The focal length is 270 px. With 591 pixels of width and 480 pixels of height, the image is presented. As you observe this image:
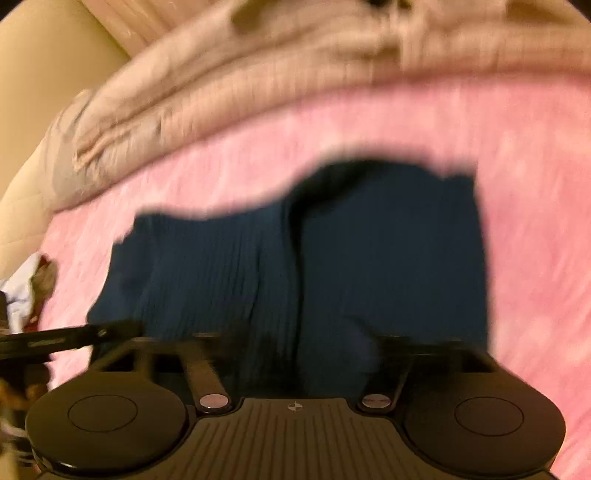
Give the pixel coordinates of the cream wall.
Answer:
(44, 67)

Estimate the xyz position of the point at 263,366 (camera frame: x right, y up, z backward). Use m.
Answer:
(-0.020, -0.073, -0.171)

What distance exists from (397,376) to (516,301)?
16.3 centimetres

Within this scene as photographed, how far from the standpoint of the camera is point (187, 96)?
37.9cm

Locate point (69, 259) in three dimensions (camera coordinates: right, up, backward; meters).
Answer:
(-0.546, -0.008, -0.508)

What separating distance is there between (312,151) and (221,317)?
21.5 cm

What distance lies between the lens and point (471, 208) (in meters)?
0.195

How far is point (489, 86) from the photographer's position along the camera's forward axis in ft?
0.823

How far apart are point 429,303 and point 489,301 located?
0.051 metres

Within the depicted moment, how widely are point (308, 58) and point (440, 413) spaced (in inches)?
15.33

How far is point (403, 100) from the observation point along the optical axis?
0.296 metres

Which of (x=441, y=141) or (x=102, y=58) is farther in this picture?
(x=102, y=58)

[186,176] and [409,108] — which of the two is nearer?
[409,108]

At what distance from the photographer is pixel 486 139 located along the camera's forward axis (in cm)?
22.5

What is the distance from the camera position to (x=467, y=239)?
186 millimetres

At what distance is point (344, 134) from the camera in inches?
12.00

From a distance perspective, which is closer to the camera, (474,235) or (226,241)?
(474,235)

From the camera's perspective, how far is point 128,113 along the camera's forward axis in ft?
1.350
